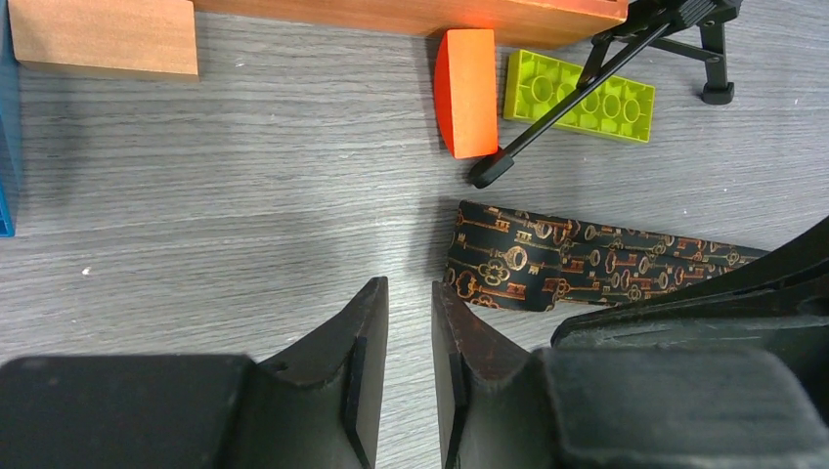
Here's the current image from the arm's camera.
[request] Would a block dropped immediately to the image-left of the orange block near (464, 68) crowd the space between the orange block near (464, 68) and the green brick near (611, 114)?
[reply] No.
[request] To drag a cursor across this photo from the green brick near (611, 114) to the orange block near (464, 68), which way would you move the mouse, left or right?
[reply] Left.
